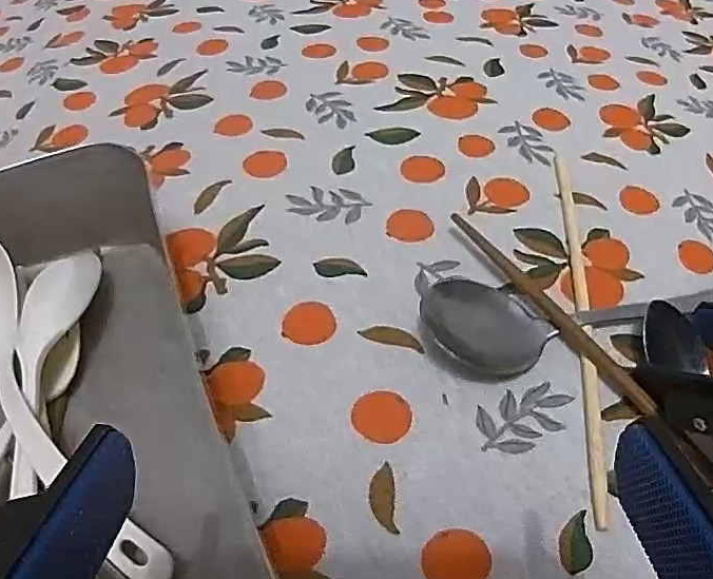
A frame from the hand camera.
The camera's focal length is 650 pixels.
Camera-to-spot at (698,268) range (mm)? 265 mm
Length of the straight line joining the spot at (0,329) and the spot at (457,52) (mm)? 309 mm
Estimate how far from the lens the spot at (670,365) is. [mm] 215 mm
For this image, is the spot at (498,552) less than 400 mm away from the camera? Yep
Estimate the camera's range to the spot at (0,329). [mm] 225 mm
